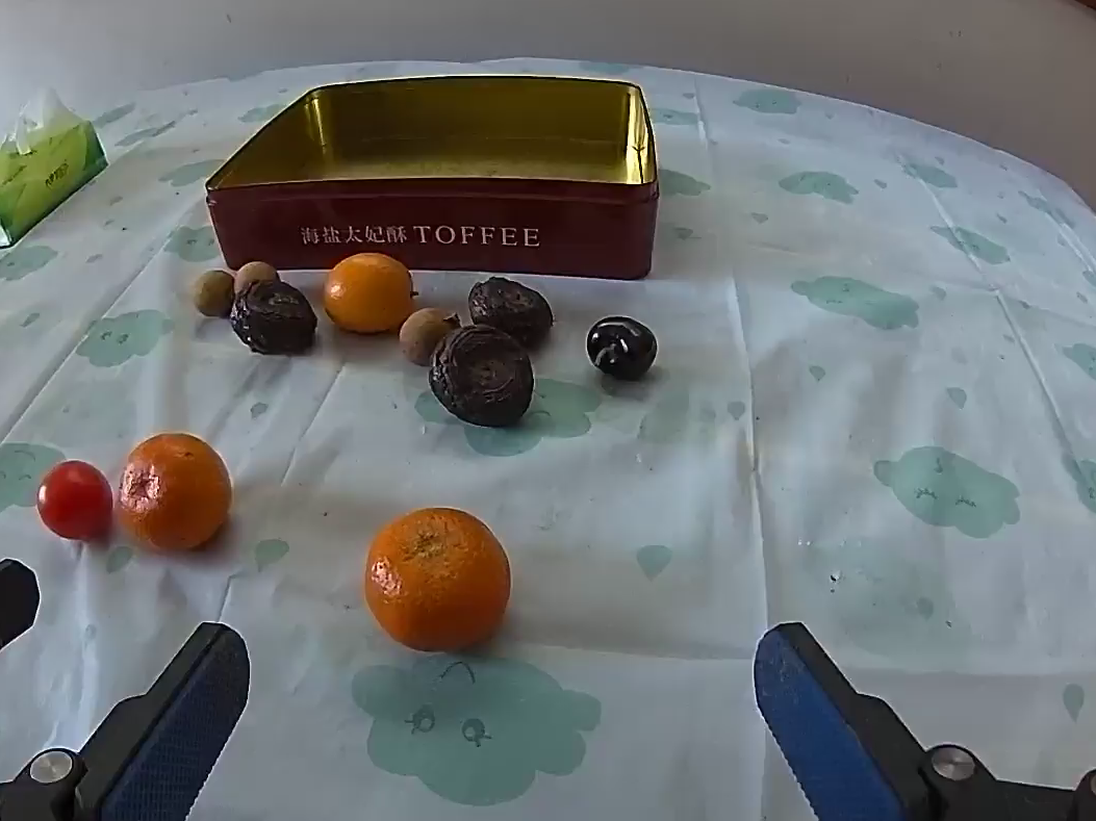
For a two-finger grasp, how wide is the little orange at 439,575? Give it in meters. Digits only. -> 0.041
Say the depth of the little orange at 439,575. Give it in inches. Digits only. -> 6.6
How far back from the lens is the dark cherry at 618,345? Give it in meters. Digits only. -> 0.244
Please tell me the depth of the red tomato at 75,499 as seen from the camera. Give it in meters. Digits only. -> 0.198
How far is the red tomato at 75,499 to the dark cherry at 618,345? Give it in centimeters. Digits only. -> 21.6
